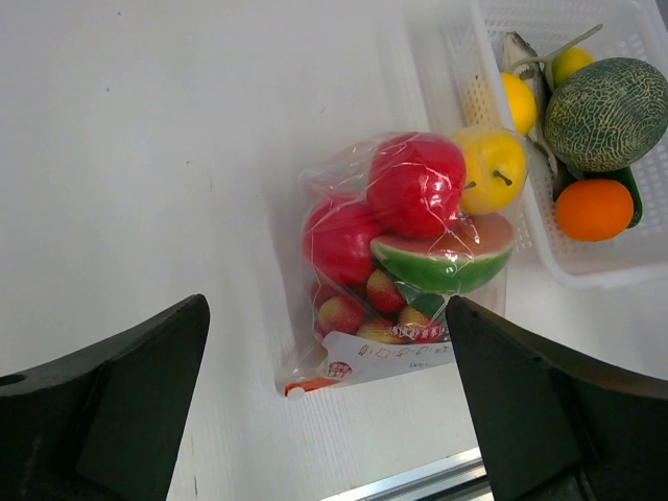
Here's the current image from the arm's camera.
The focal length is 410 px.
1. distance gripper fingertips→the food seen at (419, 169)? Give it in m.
0.178 m
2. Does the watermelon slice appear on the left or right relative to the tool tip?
right
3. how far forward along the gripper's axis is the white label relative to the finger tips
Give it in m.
0.070 m
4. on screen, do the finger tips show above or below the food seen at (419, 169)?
below
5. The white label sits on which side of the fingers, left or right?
right
